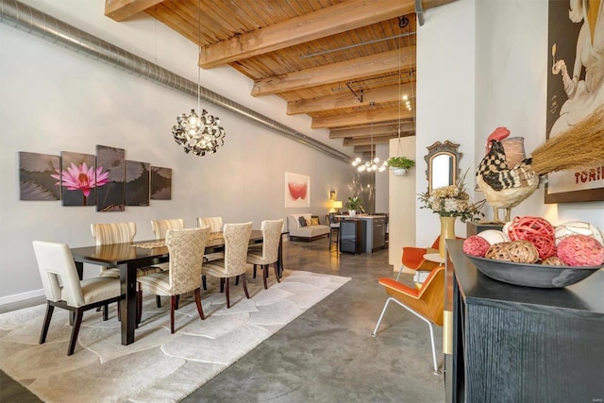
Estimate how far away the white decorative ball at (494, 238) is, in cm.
85.4
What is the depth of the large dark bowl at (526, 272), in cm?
61.9
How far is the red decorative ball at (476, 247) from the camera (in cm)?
78.6
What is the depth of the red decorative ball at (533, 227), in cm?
74.9
